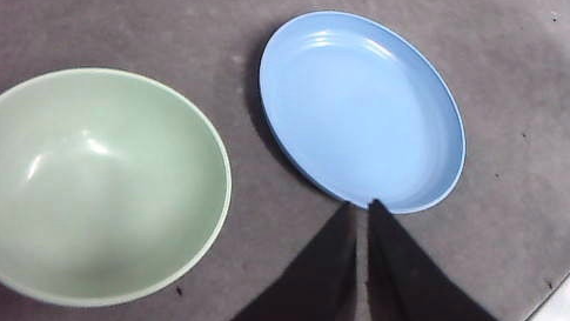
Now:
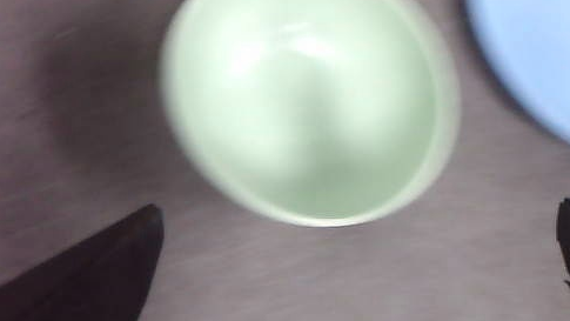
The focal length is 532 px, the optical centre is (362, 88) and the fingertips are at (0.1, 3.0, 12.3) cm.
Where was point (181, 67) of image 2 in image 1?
out of view
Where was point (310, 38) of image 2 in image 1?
[104, 142]
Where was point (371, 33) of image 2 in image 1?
[165, 132]
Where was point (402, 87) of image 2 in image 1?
[195, 175]
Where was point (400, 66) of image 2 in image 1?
[193, 158]
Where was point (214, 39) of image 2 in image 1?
out of view
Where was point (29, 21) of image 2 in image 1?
out of view
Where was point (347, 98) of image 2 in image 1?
[142, 191]
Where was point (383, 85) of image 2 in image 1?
[177, 176]
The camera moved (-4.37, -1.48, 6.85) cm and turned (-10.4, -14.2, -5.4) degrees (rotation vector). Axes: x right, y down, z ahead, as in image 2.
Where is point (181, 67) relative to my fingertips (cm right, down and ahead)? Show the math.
In image 1: out of view, so can't triangulate
Depth by eye: about 24.4 cm
Right of the camera = (x - centre x) * depth / focal length = (181 - 362) * 24.4 / 532 = -8.3 cm
Down from the camera = (y - centre y) * depth / focal length = (67 - 88) * 24.4 / 532 = -1.0 cm
From the fingertips = (right, down, depth) - fingertips = (-8.3, -1.0, 24.4) - (0.1, 3.0, 12.3) = (-8.4, -4.0, 12.1) cm
Between the fingers? no
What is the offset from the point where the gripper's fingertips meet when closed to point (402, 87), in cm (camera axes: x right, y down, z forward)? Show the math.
In image 1: (195, 175)
Lens distortion: small
Corrected for the turn = (195, 175) rotated by (10.4, 14.2, 5.4) degrees = (331, 66)
Disparity in x = 331 - 402 = -71 px
Pixels from centre = 331 - 362 = -31 px
Depth = (focal length * move right - pixels from centre * move ahead) / disparity = (532 * (-4.37) - (-31) * 6.85) / (-71) = (-2324.84 - (-212.35)) / (-71) = -2112.49 / (-71) = 29.8 cm
Right of the camera = (x - centre x) * depth / focal length = (402 - 362) * 29.8 / 532 = 2.2 cm
Down from the camera = (y - centre y) * depth / focal length = (87 - 88) * 29.8 / 532 = -0.1 cm
From the fingertips = (right, down, depth) - fingertips = (2.2, -0.1, 29.8) - (0.1, 3.0, 12.3) = (2.1, -3.1, 17.5) cm
Between the fingers? no
